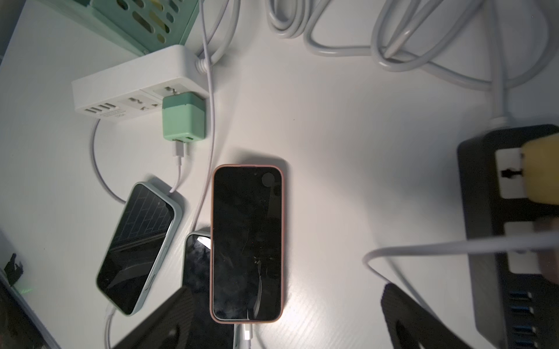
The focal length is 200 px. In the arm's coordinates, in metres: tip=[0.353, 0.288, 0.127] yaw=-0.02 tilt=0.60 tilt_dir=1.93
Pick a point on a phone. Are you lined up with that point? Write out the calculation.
Phone: pixel (247, 189)
Spot straight below the gripper: (307, 242)
Gap right in the image ≈ -0.059 m
Gap up in the image ≈ 0.049 m
Image right, in the arm's axes = (cos(yaw), sin(yaw)) = (cos(-0.02), sin(-0.02)) = (1.000, -0.020)
Image up, in the arm's axes = (-sin(yaw), cos(yaw)) = (0.020, 1.000)
Move = gap right · image right + gap up · image up = -0.059 · (1.000, -0.020) + 0.049 · (0.020, 1.000) = (-0.058, 0.050) m
New position = tip + move = (0.353, 0.288) + (-0.058, 0.050) = (0.295, 0.338) m
Length of the move = √((-0.058)² + 0.050²) = 0.077 m
Lined up (within 0.02 m)? 0.077 ≥ 0.02, so no
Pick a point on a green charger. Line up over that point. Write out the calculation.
Green charger: pixel (185, 106)
Spot straight below the gripper: (307, 242)
Gap right in the image ≈ -0.129 m
Gap up in the image ≈ 0.134 m
Image right, in the arm's axes = (cos(yaw), sin(yaw)) = (cos(-0.02), sin(-0.02)) = (1.000, -0.020)
Image up, in the arm's axes = (-sin(yaw), cos(yaw)) = (0.020, 1.000)
Move = gap right · image right + gap up · image up = -0.129 · (1.000, -0.020) + 0.134 · (0.020, 1.000) = (-0.126, 0.137) m
New position = tip + move = (0.353, 0.288) + (-0.126, 0.137) = (0.227, 0.425) m
Length of the move = √((-0.126)² + 0.137²) = 0.186 m
Lined up before the move (within 0.02 m)? 0.186 ≥ 0.02, so no
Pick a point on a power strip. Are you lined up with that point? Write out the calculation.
Power strip: pixel (121, 93)
Spot straight below the gripper: (307, 242)
Gap right in the image ≈ -0.196 m
Gap up in the image ≈ 0.146 m
Image right, in the arm's axes = (cos(yaw), sin(yaw)) = (cos(-0.02), sin(-0.02)) = (1.000, -0.020)
Image up, in the arm's axes = (-sin(yaw), cos(yaw)) = (0.020, 1.000)
Move = gap right · image right + gap up · image up = -0.196 · (1.000, -0.020) + 0.146 · (0.020, 1.000) = (-0.193, 0.150) m
New position = tip + move = (0.353, 0.288) + (-0.193, 0.150) = (0.160, 0.438) m
Length of the move = √((-0.193)² + 0.150²) = 0.244 m
Lined up (within 0.02 m)? 0.244 ≥ 0.02, so no
